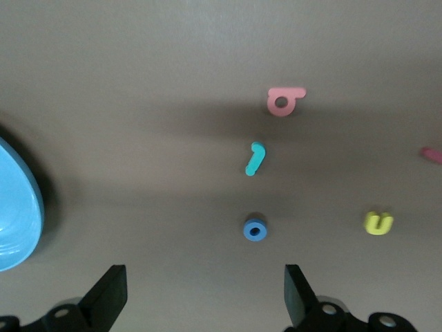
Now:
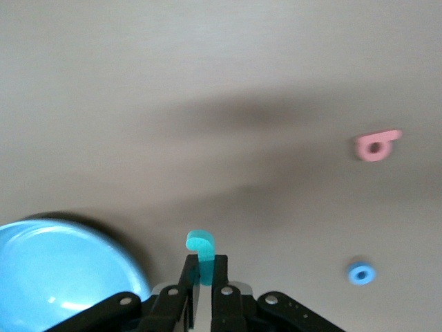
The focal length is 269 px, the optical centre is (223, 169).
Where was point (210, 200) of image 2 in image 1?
[120, 125]
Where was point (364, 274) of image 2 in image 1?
[257, 231]
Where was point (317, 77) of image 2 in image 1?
[237, 18]
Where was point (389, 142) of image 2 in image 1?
[294, 99]
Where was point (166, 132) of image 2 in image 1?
[82, 42]
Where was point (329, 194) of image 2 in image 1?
[235, 142]
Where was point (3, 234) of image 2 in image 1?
out of view
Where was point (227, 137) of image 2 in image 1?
[144, 61]
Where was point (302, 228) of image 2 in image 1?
[206, 173]
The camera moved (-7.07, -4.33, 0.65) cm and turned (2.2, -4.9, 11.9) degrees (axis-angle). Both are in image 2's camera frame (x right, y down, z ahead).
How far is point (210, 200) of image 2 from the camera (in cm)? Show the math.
Same point in image 1: (120, 125)
Lens distortion: small
Without the rotation = (120, 125) rotated by (-2.2, 4.9, -11.9) degrees = (140, 156)
Disparity in x = 140 − 210 = -70 px
Pixels from centre = 140 − 223 = -83 px
Depth = (focal length × move right − pixels from centre × move ahead) / disparity = (269 × (-7.07) − (-83) × 0.65) / (-70) = (-1901.83 − (-53.95)) / (-70) = -1847.88 / (-70) = 26.4 cm
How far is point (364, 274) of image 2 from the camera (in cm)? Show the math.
Same point in image 1: (257, 231)
Lens distortion: small
Without the rotation = (257, 231) rotated by (-2.2, 4.9, -11.9) degrees = (295, 232)
Disparity in x = 295 − 364 = -69 px
Pixels from centre = 295 − 223 = 72 px
Depth = (focal length × move right − pixels from centre × move ahead) / disparity = (269 × (-7.07) − 72 × 0.65) / (-69) = (-1901.83 − 46.8) / (-69) = -1948.63 / (-69) = 28.2 cm
